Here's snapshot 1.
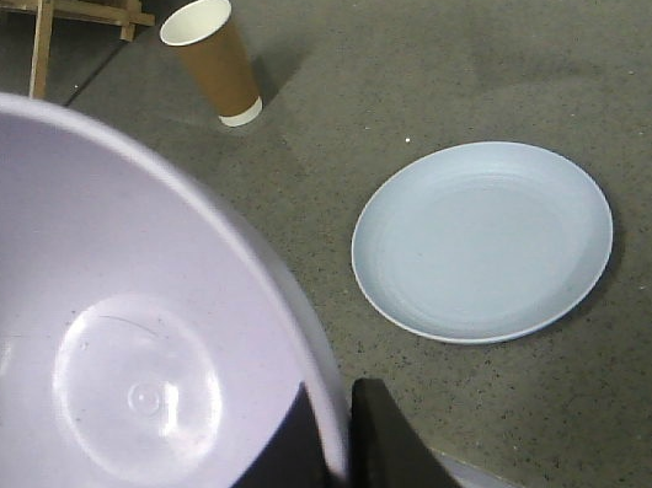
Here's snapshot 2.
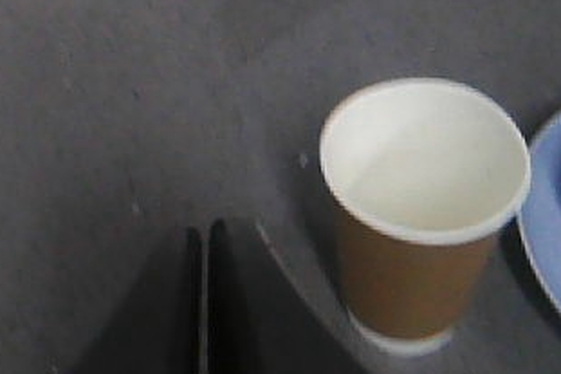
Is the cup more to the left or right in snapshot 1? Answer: Left.
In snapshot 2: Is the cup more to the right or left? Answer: Right.
